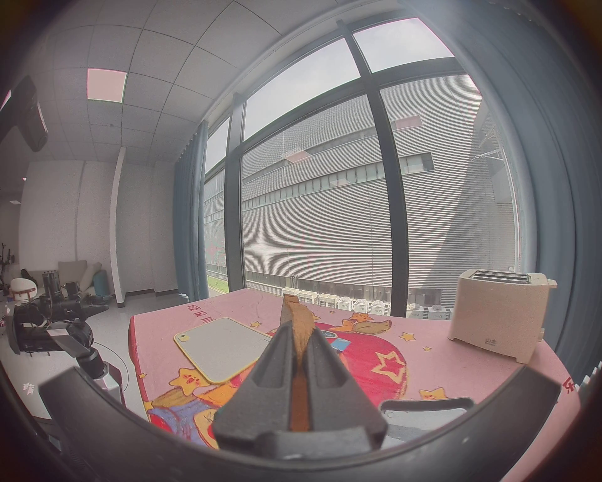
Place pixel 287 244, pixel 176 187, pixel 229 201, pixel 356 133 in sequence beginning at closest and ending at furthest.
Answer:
pixel 356 133 → pixel 287 244 → pixel 229 201 → pixel 176 187

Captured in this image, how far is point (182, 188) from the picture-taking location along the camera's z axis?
2133 millimetres

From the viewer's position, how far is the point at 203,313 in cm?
52.7

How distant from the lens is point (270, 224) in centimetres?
129.7

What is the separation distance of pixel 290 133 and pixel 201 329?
1335mm

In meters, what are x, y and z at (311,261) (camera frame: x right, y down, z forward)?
(0.067, 0.136, 1.070)

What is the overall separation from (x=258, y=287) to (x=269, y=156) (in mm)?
1166

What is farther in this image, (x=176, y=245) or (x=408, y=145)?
(x=176, y=245)

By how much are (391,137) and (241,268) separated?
1537mm

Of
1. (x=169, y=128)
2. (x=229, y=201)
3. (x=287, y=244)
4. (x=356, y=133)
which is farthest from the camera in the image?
(x=169, y=128)

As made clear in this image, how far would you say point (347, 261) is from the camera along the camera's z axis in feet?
2.983

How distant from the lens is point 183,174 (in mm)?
2131

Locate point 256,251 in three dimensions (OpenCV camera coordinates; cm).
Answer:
(-40.0, 8.9, 143.3)

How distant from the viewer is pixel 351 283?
0.902 meters

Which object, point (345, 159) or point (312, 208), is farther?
point (312, 208)

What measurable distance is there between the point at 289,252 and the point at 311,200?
1.314 ft

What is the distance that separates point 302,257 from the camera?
1115 mm

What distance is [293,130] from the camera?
1110 mm

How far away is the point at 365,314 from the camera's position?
18.97 inches

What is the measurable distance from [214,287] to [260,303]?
176.5 centimetres

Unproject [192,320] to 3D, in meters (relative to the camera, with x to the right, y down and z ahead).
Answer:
(-0.371, 0.271, 0.459)

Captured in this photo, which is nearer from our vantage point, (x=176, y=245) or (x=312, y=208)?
(x=312, y=208)

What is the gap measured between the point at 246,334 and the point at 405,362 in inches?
15.34
